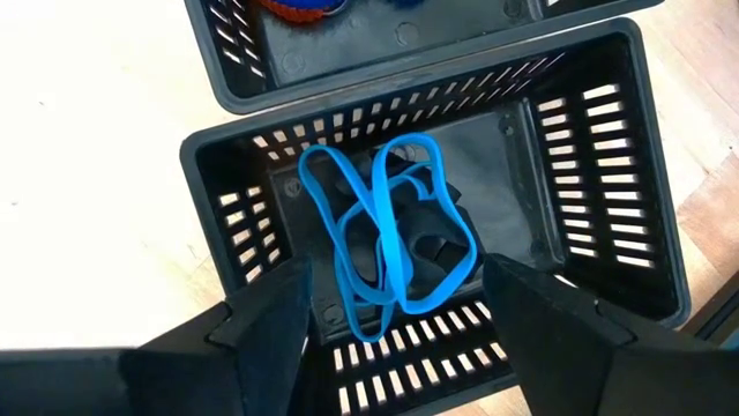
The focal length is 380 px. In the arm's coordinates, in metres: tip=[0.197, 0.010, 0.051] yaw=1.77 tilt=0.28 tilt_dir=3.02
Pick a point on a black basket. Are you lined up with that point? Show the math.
Black basket: pixel (535, 109)
Going straight down, the gripper lands at: (378, 234)
Offset right in the picture: about 0.074 m
Offset up in the picture: about 0.058 m
Picture right, in the arm's axes = (cos(yaw), sin(yaw)) = (cos(1.77), sin(1.77)) = (-0.198, 0.980)
Picture up, in the arm's axes = (-sin(yaw), cos(yaw)) = (-0.980, -0.198)
Move = offset right * picture right + offset up * picture up = 0.074 * (-0.198, 0.980) + 0.058 * (-0.980, -0.198) = (-0.071, 0.061) m
New position = tip + move = (0.197, 0.010) + (-0.071, 0.061) = (0.126, 0.071) m
Distance to move = sqrt((-0.071)^2 + 0.061^2) = 0.094 m
Lined up (within 0.02 m)? 0.094 >= 0.02, so no
